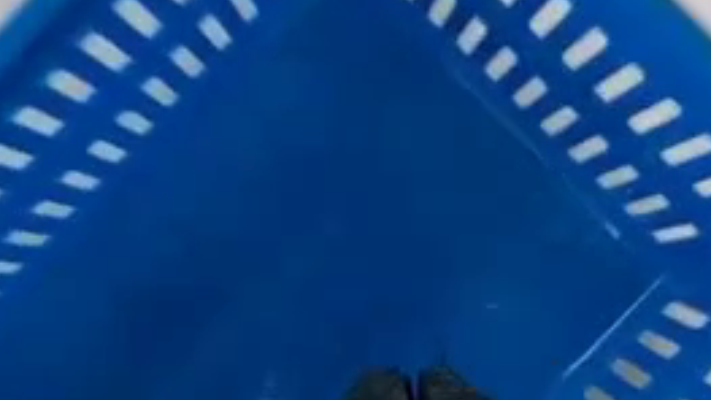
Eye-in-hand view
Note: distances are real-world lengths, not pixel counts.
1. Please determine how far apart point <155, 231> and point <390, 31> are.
2.3 in
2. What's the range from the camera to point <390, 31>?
6.4 in
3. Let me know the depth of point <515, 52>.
5.7 in
